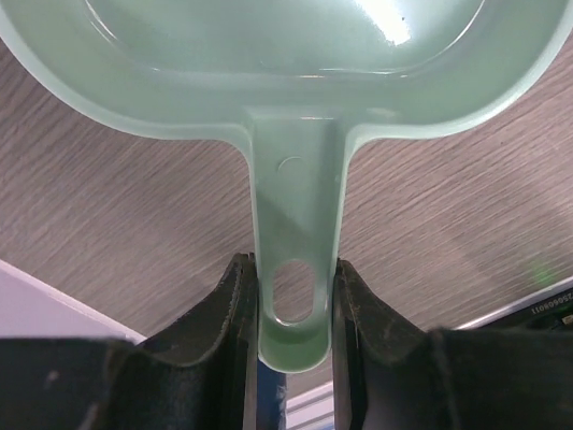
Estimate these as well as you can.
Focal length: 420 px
### Estimate depth: the pan at pixel x=285, y=39.
about 12.2 cm

### The pan at pixel x=285, y=39 is how far from the spot at pixel x=185, y=266?
about 16.3 cm

### What distance is the spot at pixel x=41, y=11 from the camera at?
about 10.3 cm

